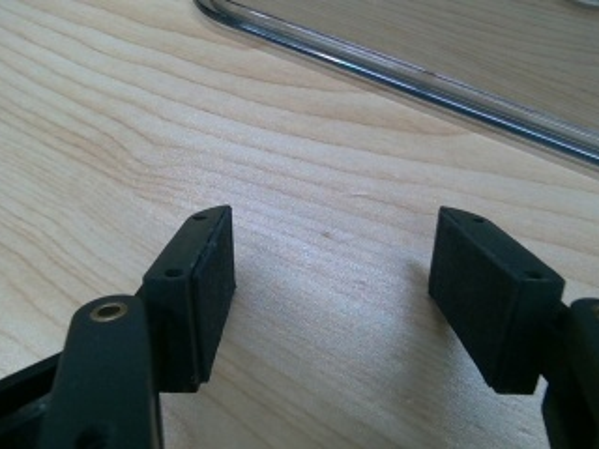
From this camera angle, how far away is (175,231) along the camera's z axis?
0.115 metres

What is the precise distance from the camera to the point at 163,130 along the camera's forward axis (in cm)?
13.4

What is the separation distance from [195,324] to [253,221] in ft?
0.183

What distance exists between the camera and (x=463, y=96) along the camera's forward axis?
0.463 ft

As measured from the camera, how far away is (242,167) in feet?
0.414

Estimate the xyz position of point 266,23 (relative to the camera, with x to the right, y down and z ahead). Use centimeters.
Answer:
(-1.3, -7.9, 15.9)

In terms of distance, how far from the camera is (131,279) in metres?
0.108

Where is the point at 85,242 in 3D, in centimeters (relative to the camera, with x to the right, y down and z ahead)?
(-6.0, 0.5, 11.3)

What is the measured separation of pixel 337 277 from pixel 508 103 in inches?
3.50

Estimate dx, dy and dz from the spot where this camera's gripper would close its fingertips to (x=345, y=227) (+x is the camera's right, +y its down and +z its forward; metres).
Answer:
(0.004, -0.006, 0.003)

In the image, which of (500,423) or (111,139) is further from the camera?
(111,139)

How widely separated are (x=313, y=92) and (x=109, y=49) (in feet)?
0.265

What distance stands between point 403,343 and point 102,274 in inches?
3.16

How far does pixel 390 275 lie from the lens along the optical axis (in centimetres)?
10.8

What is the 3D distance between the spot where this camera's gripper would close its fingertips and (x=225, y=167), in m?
0.042

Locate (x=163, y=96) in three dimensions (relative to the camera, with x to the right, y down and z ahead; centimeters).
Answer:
(-4.7, -4.5, 14.2)

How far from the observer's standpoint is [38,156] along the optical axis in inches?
5.06

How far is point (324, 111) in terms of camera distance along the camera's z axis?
0.138 metres

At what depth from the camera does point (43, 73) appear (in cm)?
14.7

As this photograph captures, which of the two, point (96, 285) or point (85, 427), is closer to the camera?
point (85, 427)

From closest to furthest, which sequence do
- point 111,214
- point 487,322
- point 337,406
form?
point 487,322, point 337,406, point 111,214

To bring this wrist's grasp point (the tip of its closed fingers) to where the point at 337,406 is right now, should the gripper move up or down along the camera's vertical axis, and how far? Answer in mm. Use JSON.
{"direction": "down", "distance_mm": 35}

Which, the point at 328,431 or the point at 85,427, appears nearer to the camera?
the point at 85,427

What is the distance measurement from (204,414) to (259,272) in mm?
36

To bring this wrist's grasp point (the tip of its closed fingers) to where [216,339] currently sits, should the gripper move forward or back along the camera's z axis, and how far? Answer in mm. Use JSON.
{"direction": "back", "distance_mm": 38}

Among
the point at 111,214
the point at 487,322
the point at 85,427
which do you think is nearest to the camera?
the point at 85,427

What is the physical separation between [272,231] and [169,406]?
0.051 meters
